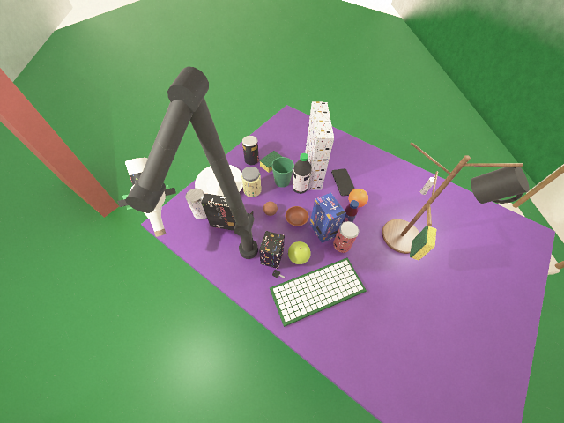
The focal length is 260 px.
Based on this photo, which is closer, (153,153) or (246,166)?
(153,153)

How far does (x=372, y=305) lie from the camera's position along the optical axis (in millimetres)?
878

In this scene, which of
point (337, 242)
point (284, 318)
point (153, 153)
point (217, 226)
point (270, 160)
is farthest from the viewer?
point (270, 160)

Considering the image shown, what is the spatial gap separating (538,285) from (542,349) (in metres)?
1.05

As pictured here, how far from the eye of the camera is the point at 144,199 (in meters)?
0.48

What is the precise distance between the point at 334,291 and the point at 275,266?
0.22 meters

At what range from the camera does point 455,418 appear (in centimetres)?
71.8

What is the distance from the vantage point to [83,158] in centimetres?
231.4

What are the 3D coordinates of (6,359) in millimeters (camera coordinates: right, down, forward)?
(-1527, 819, 1469)

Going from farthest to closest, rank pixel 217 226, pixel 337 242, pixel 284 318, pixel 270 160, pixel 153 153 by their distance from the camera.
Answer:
pixel 270 160 → pixel 217 226 → pixel 337 242 → pixel 284 318 → pixel 153 153

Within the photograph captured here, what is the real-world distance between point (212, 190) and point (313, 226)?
449 mm

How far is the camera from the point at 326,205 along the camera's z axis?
2.922ft

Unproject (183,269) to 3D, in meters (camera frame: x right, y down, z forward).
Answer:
(-0.660, 0.388, 1.780)

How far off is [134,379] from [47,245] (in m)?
1.16

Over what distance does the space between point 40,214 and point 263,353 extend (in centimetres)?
193.4

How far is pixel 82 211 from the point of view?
201.4cm

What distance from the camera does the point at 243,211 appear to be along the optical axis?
742mm

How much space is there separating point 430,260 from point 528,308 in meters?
0.33

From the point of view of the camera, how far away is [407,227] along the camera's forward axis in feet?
3.15

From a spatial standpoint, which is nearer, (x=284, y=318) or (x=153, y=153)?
(x=153, y=153)

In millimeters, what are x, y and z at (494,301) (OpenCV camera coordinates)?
(718, 305, 894)

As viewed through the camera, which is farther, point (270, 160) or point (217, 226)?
point (270, 160)

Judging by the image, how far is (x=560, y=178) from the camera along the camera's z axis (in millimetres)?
1317
